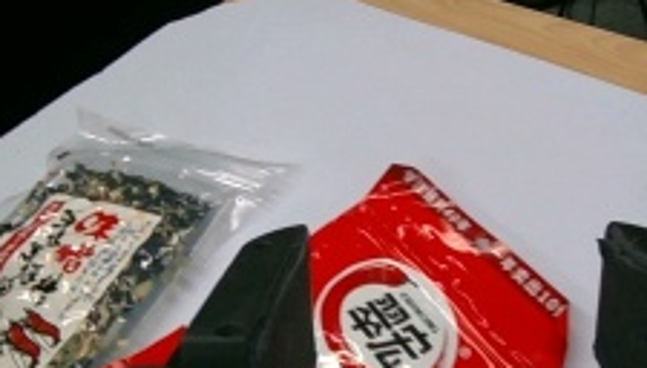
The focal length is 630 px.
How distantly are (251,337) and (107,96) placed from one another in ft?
1.70

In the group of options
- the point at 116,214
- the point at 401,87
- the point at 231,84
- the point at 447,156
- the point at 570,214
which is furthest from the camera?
the point at 231,84

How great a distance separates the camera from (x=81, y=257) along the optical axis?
0.40 meters

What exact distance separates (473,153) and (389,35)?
15.7cm

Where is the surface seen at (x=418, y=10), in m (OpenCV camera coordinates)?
(0.084, -0.151, 0.550)

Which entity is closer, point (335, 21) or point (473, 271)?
point (473, 271)

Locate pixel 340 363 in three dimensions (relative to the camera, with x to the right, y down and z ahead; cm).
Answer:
(0.9, 9.0, 30.8)

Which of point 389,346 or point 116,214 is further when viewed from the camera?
point 116,214

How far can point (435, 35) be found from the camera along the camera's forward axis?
1.592 feet

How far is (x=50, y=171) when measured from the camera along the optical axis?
0.48 metres

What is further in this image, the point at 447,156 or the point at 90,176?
the point at 90,176

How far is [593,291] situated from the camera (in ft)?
0.97

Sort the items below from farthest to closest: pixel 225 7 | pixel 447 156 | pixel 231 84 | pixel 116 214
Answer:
pixel 225 7 > pixel 231 84 > pixel 116 214 > pixel 447 156

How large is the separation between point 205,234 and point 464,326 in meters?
0.17

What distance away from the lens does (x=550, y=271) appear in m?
0.31

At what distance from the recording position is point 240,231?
15.57 inches

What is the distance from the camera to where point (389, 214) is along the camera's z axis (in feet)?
1.17

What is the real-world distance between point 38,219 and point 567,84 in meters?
0.36

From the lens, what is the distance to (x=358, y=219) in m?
0.36

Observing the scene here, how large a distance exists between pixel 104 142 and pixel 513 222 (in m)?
0.31

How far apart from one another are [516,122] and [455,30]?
150 mm

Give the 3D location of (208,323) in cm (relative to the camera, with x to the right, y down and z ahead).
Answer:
(-1.3, 1.6, 7.2)

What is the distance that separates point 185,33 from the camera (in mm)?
589
